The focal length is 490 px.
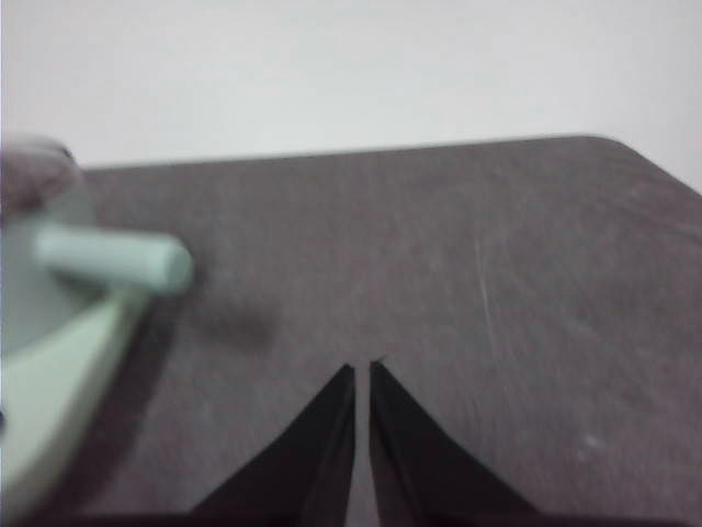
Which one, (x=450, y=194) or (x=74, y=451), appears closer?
(x=74, y=451)

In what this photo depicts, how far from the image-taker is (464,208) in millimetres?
552

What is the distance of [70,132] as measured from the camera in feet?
2.257

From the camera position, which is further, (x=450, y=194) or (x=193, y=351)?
(x=450, y=194)

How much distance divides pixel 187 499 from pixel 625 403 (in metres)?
0.270

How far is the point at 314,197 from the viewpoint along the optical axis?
0.587 meters

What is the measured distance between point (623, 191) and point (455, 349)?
1.135 feet

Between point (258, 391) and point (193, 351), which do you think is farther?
point (193, 351)

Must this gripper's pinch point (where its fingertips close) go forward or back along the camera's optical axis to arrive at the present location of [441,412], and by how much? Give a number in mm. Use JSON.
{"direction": "forward", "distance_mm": 191}

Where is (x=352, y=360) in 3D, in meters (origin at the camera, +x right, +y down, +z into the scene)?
(-0.005, 0.071, 0.355)

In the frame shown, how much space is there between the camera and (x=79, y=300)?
318mm

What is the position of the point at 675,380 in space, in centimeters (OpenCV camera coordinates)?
(21.0, 7.9, 33.1)

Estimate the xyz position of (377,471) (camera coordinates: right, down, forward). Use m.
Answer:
(0.004, 0.045, 0.107)

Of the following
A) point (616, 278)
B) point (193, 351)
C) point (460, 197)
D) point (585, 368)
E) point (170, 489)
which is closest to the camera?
point (170, 489)

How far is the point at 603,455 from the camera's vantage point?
28.6 centimetres

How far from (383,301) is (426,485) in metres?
0.342

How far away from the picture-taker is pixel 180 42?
2.071 ft

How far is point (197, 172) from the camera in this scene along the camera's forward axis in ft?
2.167

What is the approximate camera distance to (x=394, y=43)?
63.8cm

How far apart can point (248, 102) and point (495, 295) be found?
0.444 m

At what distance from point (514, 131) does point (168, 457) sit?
2.000 ft

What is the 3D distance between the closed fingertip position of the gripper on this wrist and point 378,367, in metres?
0.007

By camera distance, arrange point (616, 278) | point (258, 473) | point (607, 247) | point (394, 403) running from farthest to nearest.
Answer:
1. point (607, 247)
2. point (616, 278)
3. point (394, 403)
4. point (258, 473)

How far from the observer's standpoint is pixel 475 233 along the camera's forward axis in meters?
0.503

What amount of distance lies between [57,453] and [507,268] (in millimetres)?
360

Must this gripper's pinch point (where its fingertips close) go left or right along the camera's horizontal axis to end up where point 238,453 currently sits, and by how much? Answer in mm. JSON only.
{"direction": "left", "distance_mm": 72}

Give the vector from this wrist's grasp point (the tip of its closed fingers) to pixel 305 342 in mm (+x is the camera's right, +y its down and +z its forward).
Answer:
(-42, 31, 251)
